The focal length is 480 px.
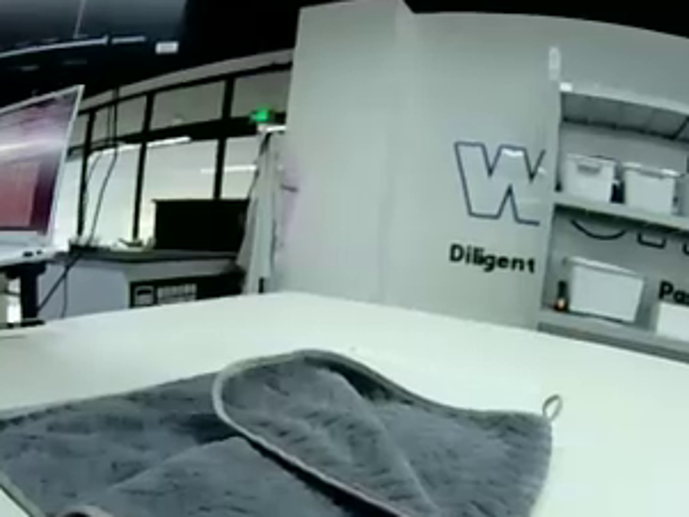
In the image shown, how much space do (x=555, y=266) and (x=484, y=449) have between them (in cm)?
250.6

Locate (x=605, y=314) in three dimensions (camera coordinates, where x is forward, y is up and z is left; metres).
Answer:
(2.194, -0.224, -1.316)

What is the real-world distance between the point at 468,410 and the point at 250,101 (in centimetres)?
416.3

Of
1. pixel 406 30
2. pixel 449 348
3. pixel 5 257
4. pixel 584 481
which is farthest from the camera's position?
pixel 406 30

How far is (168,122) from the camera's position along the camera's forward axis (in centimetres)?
457.7

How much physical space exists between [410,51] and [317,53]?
0.616 metres

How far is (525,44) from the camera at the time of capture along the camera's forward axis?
2.744 metres

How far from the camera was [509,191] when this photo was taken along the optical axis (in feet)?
9.108

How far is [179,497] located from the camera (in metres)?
0.207

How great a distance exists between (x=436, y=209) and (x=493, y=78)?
93.6 centimetres

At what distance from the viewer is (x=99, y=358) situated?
53.1 centimetres

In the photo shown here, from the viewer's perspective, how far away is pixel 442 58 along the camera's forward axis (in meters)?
2.941

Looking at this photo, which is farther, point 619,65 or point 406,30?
point 406,30

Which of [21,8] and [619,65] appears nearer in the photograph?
[21,8]

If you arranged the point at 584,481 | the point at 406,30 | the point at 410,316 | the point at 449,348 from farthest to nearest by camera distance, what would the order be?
1. the point at 406,30
2. the point at 410,316
3. the point at 449,348
4. the point at 584,481

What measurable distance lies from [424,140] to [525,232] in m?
0.832

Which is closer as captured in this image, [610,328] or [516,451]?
[516,451]

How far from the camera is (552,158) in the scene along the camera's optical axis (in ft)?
6.801

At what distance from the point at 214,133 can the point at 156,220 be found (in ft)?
3.138

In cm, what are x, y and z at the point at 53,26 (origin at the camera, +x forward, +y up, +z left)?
(59.5, 39.0, 43.1)

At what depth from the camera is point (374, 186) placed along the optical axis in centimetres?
298.9

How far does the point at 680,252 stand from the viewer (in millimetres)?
2329

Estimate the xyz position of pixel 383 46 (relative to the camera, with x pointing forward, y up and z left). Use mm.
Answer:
(2963, 1399, -259)
